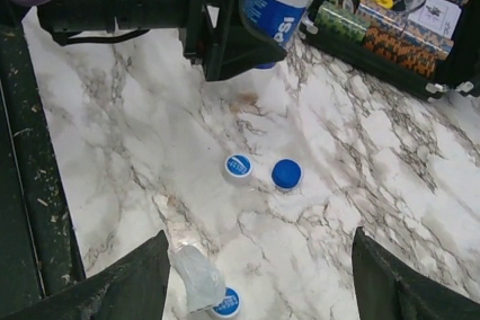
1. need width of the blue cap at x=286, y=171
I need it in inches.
1.2 in
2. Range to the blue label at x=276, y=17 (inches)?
15.6 in
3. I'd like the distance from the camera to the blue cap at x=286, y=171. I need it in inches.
18.4 in
